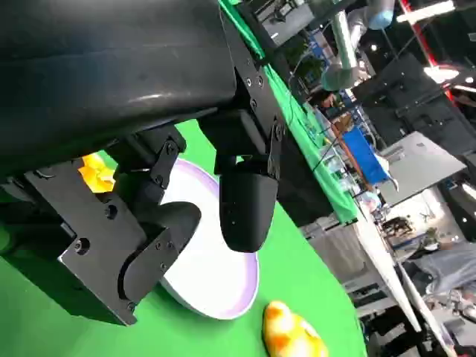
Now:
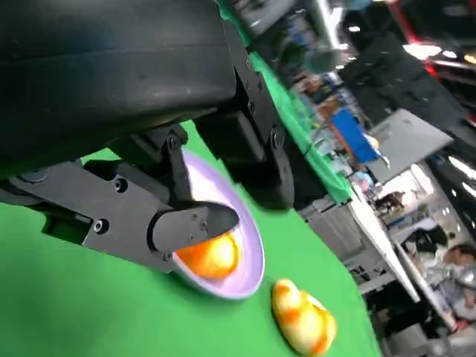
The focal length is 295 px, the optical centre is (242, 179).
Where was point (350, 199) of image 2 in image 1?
[356, 220]
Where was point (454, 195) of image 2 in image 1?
[465, 221]
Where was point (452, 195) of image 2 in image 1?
[462, 221]
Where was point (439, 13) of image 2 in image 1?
[460, 37]
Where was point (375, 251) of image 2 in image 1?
[378, 274]
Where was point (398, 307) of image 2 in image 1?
[397, 331]
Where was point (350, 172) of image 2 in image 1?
[358, 191]
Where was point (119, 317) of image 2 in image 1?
[97, 333]
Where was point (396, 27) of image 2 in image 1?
[417, 48]
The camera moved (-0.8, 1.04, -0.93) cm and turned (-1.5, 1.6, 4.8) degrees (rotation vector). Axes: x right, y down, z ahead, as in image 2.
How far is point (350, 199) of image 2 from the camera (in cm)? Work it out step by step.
Same point in image 1: (356, 220)
Lens distortion: small
Corrected for the turn = (356, 220) rotated by (1.5, -1.6, -4.8) degrees = (349, 203)
Disparity in y = 203 - 199 = 4 px, too small to triangulate
Depth: about 114.9 cm
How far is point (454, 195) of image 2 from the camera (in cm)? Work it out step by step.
Same point in image 1: (465, 221)
Lens distortion: small
Corrected for the turn = (465, 221) rotated by (1.5, -1.6, -4.8) degrees = (454, 194)
Disparity in y = 194 - 195 = -1 px, too small to triangulate
Depth: about 432.0 cm
